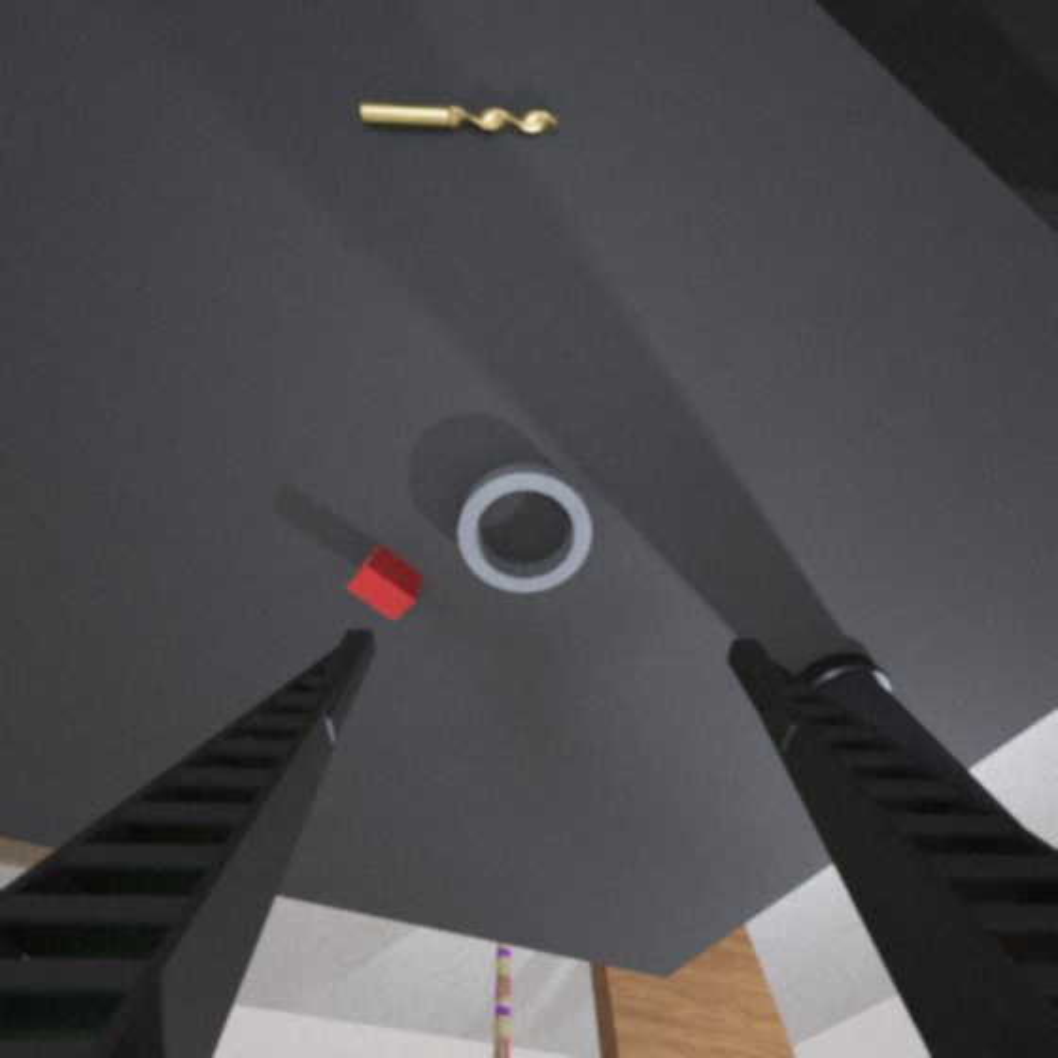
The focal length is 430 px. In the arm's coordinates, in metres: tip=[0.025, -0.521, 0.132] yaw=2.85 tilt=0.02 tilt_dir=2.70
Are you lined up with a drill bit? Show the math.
Drill bit: at (452, 118)
Spot straight below the gripper: (528, 435)
Gap right in the image ≈ -0.048 m
Gap up in the image ≈ 0.174 m
Image right, in the arm's axes = (cos(yaw), sin(yaw)) = (cos(2.85), sin(2.85)) = (-0.958, 0.287)
Image up, in the arm's axes = (-sin(yaw), cos(yaw)) = (-0.287, -0.958)
Move = gap right × image right + gap up × image up = -0.048 × (-0.958, 0.287) + 0.174 × (-0.287, -0.958) = (-0.004, -0.180) m
New position = tip + move = (0.025, -0.521) + (-0.004, -0.180) = (0.021, -0.701) m
Length of the move = √((-0.004)² + (-0.180)²) = 0.180 m
Lined up (within 0.02 m)? 0.180 ≥ 0.02, so no
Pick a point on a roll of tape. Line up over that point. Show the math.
Roll of tape: at (524, 571)
Spot straight below the gripper: (528, 435)
Gap right in the image ≈ 0.001 m
Gap up in the image ≈ -0.109 m
Image right, in the arm's axes = (cos(yaw), sin(yaw)) = (cos(2.85), sin(2.85)) = (-0.958, 0.287)
Image up, in the arm's axes = (-sin(yaw), cos(yaw)) = (-0.287, -0.958)
Move = gap right × image right + gap up × image up = 0.001 × (-0.958, 0.287) + (-0.109) × (-0.287, -0.958) = (0.030, 0.105) m
New position = tip + move = (0.025, -0.521) + (0.030, 0.105) = (0.055, -0.416) m
Length of the move = √(0.030² + 0.105²) = 0.109 m
Lined up before the move (within 0.02 m)? 0.109 ≥ 0.02, so no
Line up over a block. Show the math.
Block: at (386, 582)
Spot straight below the gripper: (528, 435)
Gap right in the image ≈ -0.104 m
Gap up in the image ≈ -0.108 m
Image right, in the arm's axes = (cos(yaw), sin(yaw)) = (cos(2.85), sin(2.85)) = (-0.958, 0.287)
Image up, in the arm's axes = (-sin(yaw), cos(yaw)) = (-0.287, -0.958)
Move = gap right × image right + gap up × image up = -0.104 × (-0.958, 0.287) + (-0.108) × (-0.287, -0.958) = (0.131, 0.074) m
New position = tip + move = (0.025, -0.521) + (0.131, 0.074) = (0.156, -0.447) m
Length of the move = √(0.131² + 0.074²) = 0.150 m
Lined up before the move (within 0.02 m)? 0.150 ≥ 0.02, so no
